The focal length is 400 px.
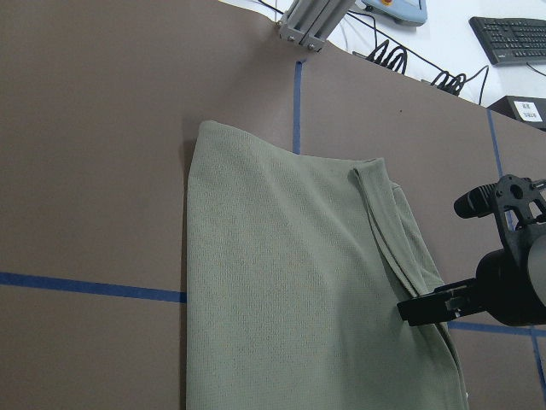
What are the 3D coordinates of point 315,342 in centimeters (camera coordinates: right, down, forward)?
(4.5, 14.4, 42.5)

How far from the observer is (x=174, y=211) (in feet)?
1.349

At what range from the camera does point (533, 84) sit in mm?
1066

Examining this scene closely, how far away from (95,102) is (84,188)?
0.098 metres

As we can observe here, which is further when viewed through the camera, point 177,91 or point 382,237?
point 382,237

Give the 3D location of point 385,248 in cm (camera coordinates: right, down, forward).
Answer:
(14.3, 5.2, 50.9)

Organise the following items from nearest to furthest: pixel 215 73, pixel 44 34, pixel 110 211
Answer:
pixel 110 211
pixel 44 34
pixel 215 73

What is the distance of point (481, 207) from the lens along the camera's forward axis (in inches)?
14.57

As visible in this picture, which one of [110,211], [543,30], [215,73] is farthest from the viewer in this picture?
[543,30]

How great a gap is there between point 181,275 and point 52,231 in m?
0.122

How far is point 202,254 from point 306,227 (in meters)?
0.132

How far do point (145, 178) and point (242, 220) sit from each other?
111 mm

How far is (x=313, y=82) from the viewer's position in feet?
1.855

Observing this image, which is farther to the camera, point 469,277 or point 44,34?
point 469,277

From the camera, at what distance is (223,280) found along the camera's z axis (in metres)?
0.404

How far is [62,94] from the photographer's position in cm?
40.3

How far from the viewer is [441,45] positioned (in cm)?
93.8

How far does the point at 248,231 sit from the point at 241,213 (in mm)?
22

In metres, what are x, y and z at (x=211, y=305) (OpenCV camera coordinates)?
(-0.061, 0.096, 0.389)

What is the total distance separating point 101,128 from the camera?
40.8cm

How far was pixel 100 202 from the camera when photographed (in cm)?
38.2

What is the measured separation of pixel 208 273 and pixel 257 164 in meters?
0.143

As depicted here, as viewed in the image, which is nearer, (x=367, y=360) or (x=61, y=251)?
(x=61, y=251)
